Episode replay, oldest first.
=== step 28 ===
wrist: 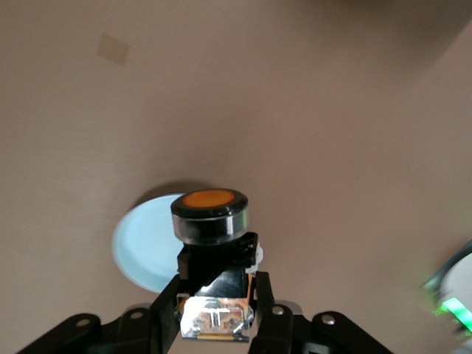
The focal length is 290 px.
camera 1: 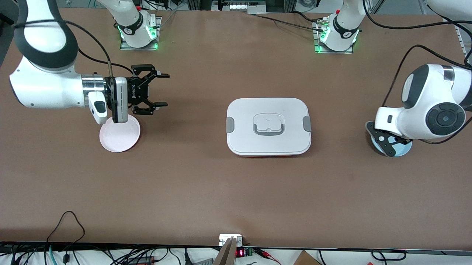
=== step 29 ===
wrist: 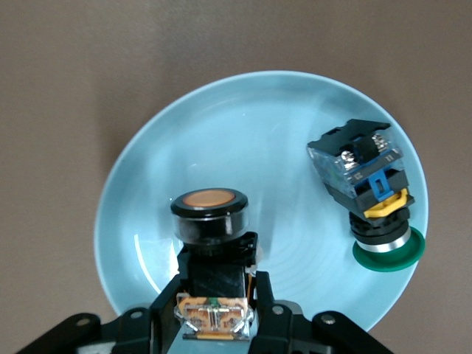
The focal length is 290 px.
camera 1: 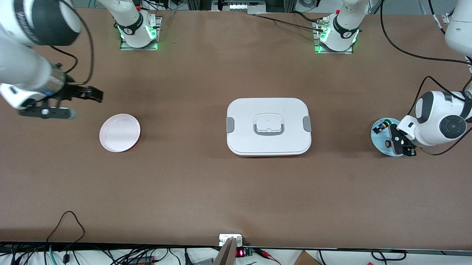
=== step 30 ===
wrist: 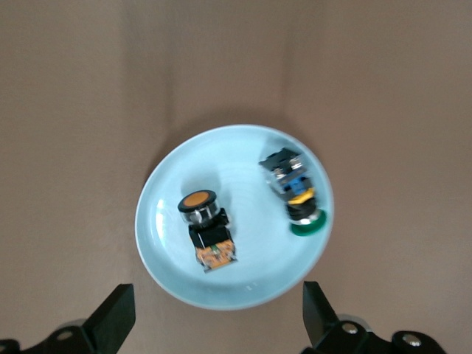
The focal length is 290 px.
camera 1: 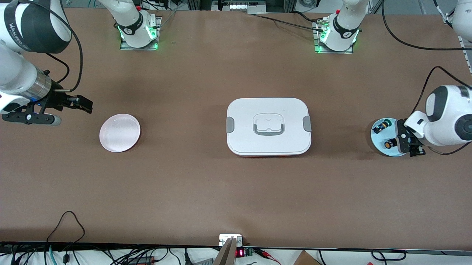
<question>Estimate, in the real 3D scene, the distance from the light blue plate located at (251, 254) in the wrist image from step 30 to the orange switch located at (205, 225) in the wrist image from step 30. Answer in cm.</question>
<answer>7.8</answer>
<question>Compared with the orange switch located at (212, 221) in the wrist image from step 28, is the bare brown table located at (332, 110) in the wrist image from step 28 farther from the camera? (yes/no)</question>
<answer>yes</answer>
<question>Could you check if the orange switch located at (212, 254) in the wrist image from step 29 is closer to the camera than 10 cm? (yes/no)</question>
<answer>no</answer>
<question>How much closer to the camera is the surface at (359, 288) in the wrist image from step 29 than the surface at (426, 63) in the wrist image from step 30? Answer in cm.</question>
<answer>8.4</answer>
